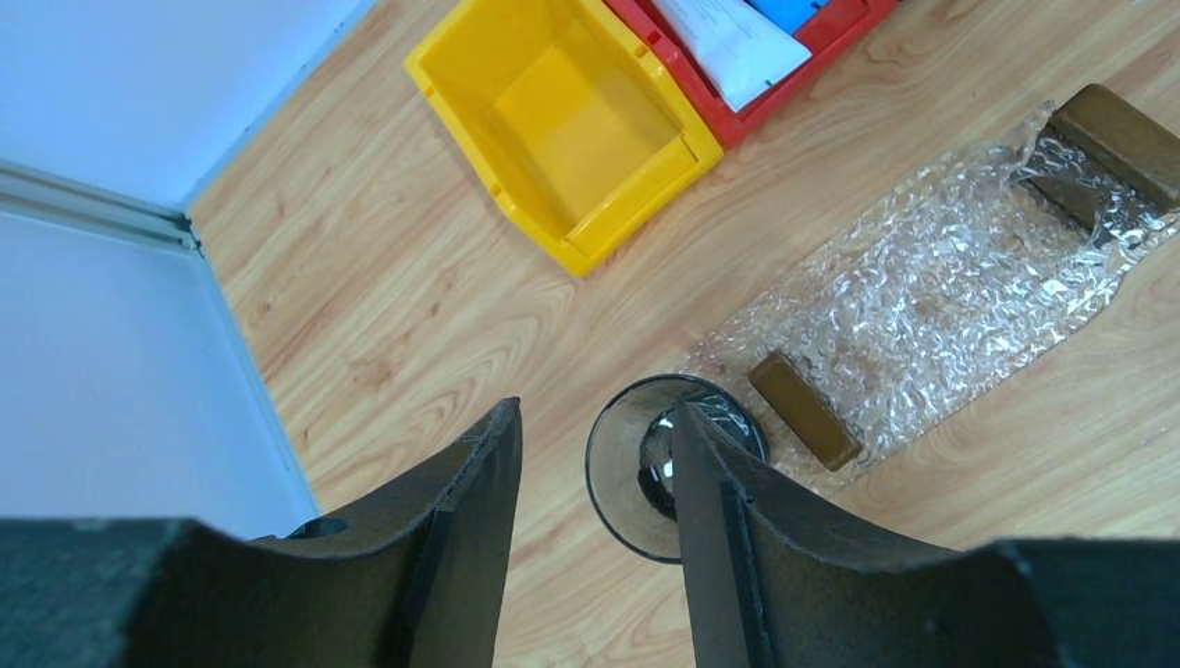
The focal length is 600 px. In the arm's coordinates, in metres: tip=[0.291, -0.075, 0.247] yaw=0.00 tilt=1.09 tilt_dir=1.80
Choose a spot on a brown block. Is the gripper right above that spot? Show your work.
Brown block: at (779, 386)
Where the gripper would land: (753, 423)
Offset right in the image ≈ 0.026 m
Offset up in the image ≈ 0.016 m
Image right, in the arm's axes = (cos(yaw), sin(yaw)) = (cos(0.00), sin(0.00)) = (1.000, 0.000)
Image up, in the arm's axes = (-sin(yaw), cos(yaw)) = (0.000, 1.000)
Move = offset right · image right + offset up · image up = 0.026 · (1.000, 0.000) + 0.016 · (0.000, 1.000) = (0.026, 0.016) m
Goal = tip + move = (0.291, -0.075) + (0.026, 0.016) = (0.317, -0.059) m
Length of the move = √(0.026² + 0.016²) = 0.031 m
Lined up (within 0.02 m)? 0.031 ≥ 0.02, so no
